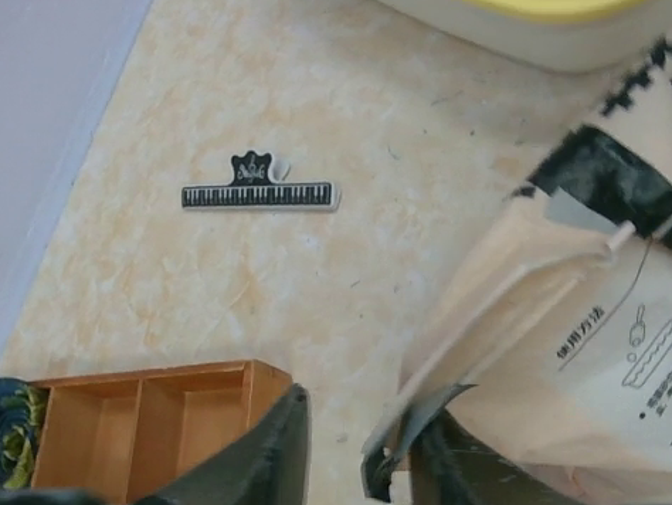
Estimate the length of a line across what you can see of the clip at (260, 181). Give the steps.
True size ~ 4.1 cm
Endpoints: (260, 153), (260, 207)
Size in the image = 207 - 153 = 54 px
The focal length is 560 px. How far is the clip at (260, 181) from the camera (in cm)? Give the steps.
Distance = focal length * true size / size in the image = 560 * 4.1 / 54 = 42.5 cm
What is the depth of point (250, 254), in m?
0.428
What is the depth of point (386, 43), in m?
0.441
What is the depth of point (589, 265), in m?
0.124
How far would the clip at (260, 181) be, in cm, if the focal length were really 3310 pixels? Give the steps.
Distance = focal length * true size / size in the image = 3310 * 4.1 / 54 = 251.3 cm
